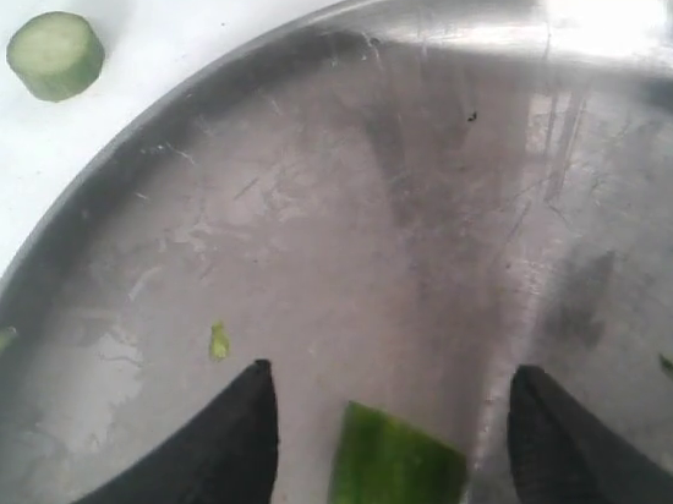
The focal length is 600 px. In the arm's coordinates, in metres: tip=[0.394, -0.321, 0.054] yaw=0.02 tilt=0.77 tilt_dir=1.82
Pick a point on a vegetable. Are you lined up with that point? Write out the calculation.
Vegetable: at (395, 491)
Going straight down, the gripper lands at: (411, 419)
Error right in the image ≈ -0.003 m
Error up in the image ≈ -0.015 m
Image right, in the arm's axes = (cos(yaw), sin(yaw)) = (cos(0.02), sin(0.02)) = (1.000, 0.020)
Image up, in the arm's axes = (-sin(yaw), cos(yaw)) = (-0.020, 1.000)
Move = error right × image right + error up × image up = -0.003 × (1.000, 0.020) + (-0.015) × (-0.020, 1.000) = (-0.003, -0.015) m
New position = tip + move = (0.394, -0.321) + (-0.003, -0.015) = (0.391, -0.336) m
Distance to move = √((-0.003)² + (-0.015)²) = 0.015 m
Lined up (within 0.02 m)? 0.015 < 0.02, so yes
